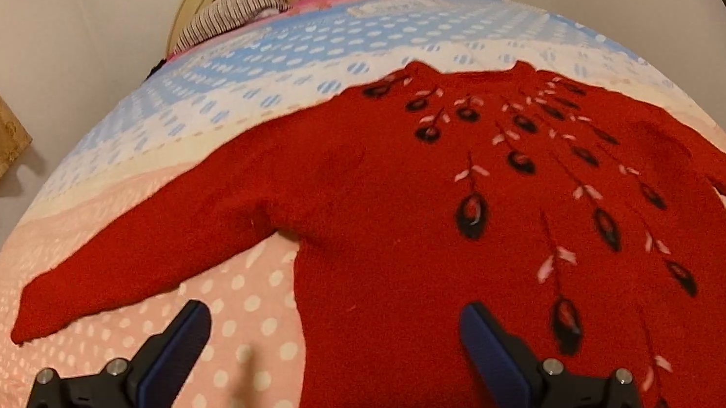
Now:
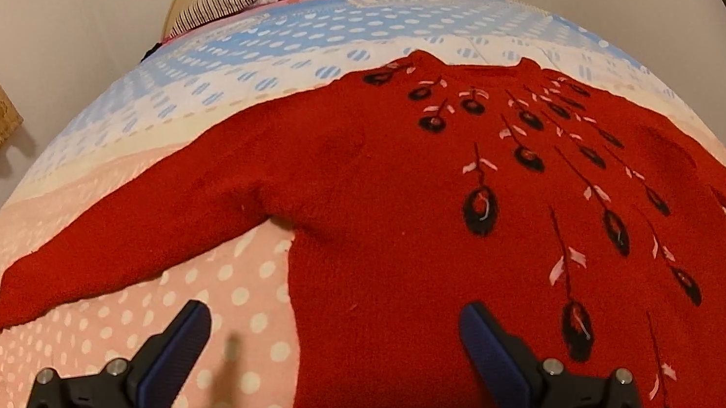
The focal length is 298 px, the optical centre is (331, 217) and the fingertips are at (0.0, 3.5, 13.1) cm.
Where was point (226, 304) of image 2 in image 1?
[239, 311]
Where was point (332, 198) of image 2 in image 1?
[333, 210]
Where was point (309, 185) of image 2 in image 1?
[312, 198]
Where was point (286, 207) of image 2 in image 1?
[292, 219]
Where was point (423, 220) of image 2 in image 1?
[418, 226]
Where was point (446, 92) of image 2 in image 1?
[442, 101]
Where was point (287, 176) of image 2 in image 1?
[292, 190]
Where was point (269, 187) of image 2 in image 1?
[275, 201]
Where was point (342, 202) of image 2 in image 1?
[342, 213]
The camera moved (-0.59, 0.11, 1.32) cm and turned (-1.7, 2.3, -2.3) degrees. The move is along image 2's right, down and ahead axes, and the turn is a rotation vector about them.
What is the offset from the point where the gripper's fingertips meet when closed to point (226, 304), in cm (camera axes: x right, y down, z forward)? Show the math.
In image 1: (239, 311)
Lens distortion: small
Corrected for the turn = (239, 311) rotated by (1.7, -2.3, 2.3) degrees = (223, 299)
Shift in y = 299 - 304 = -5 px, too small to triangulate
Depth ~ 14.3 cm
Right of the camera ~ -5.5 cm
Down from the camera ~ 4.5 cm
Offset = (right, down, depth) - fingertips = (-5.5, 4.5, 14.3) - (0.0, 3.5, 13.1) = (-5.5, 1.0, 1.2) cm
Would closing now pinch that exact spot? no
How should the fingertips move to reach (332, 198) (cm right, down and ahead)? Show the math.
In image 1: (333, 210)
Lens distortion: small
Corrected for the turn = (333, 210) rotated by (1.7, -2.3, 2.3) degrees = (321, 201)
Shift in x = 321 - 332 = -11 px
Pixels from centre = 321 - 331 = -10 px
Depth = (focal length * move right - pixels from centre * move ahead) / shift = (298 * (-0.59) - (-10) * 1.32) / (-11) = (-175.82 - (-13.2)) / (-11) = -162.62 / (-11) = 14.8 cm
Right of the camera = (x - centre x) * depth / focal length = (332 - 331) * 14.8 / 298 = 0.0 cm
Down from the camera = (y - centre y) * depth / focal length = (198 - 217) * 14.8 / 298 = -0.9 cm
Offset = (right, down, depth) - fingertips = (0.0, -0.9, 14.8) - (0.0, 3.5, 13.1) = (0.0, -4.4, 1.7) cm
Would closing now pinch that exact spot? no
